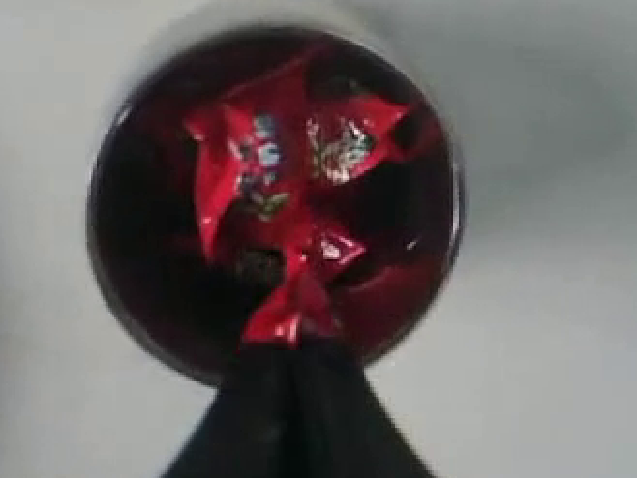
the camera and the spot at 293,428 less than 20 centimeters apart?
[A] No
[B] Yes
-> B
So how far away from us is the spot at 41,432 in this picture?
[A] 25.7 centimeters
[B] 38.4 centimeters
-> A
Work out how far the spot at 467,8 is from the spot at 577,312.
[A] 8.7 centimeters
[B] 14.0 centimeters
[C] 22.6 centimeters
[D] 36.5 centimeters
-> A
